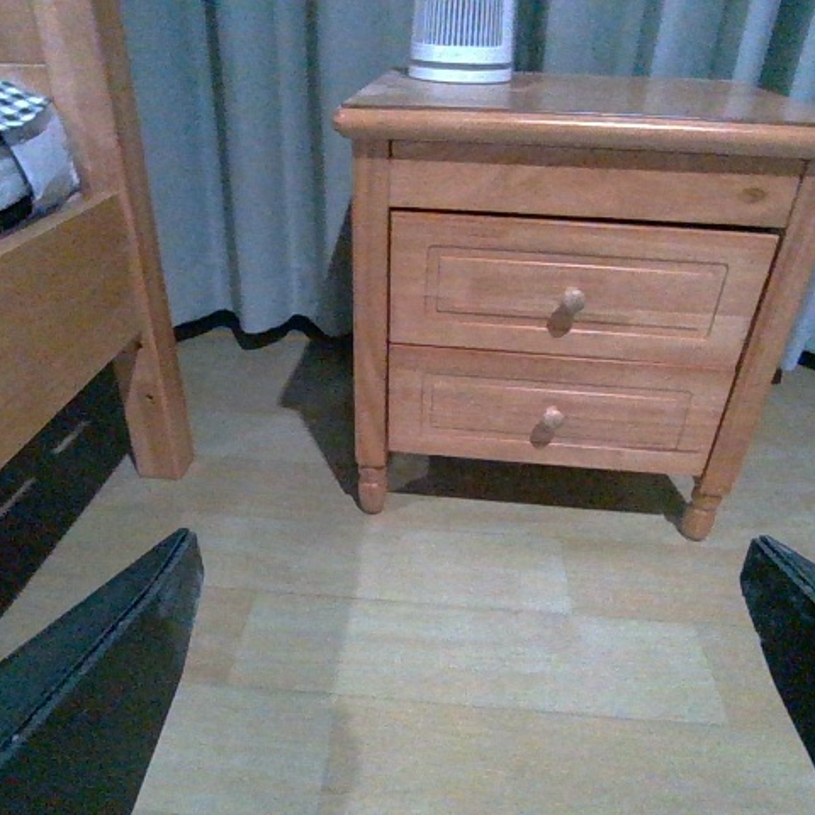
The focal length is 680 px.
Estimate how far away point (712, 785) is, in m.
0.575
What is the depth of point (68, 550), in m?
0.784
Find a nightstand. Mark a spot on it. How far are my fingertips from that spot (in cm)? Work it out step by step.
Where the fingertips would meet: pixel (468, 560), depth ≈ 10.2 cm
Nightstand: pixel (588, 250), depth ≈ 65.4 cm
Ahead = object depth - fingertip depth = 65.4 - 10.2 = 55.2 cm
Right of the fingertips ≈ 16.5 cm
Down from the fingertips ≈ -18.3 cm
Distance = √(ahead² + right² + down²) = √(55.2² + 16.5² + (-18.3)²) = 60.4 cm
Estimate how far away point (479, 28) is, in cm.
70.7
